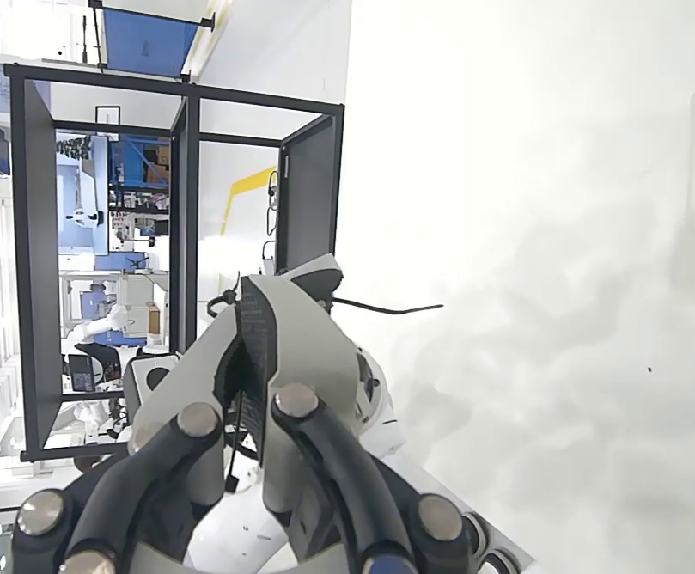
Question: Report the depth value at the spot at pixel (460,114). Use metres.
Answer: Roughly 0.384 m.

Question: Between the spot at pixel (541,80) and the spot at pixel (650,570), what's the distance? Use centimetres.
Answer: The distance is about 31.8 cm.

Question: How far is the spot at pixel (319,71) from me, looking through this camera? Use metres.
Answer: Estimated at 1.684 m.

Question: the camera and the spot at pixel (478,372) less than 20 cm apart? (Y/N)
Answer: N

